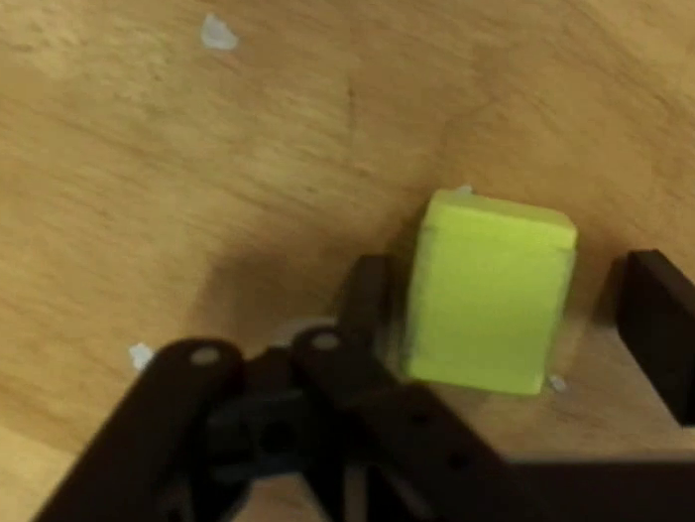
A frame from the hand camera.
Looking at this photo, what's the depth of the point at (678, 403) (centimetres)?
Roughly 13.5 cm from the viewpoint.
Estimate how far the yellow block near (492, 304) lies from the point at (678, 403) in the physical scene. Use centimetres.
The distance is about 4.1 cm.
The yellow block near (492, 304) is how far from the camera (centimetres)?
15.5 cm or so.
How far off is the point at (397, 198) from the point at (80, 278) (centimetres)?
They're about 7.6 cm apart.
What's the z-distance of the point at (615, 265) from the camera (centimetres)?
It's 17.3 cm away.
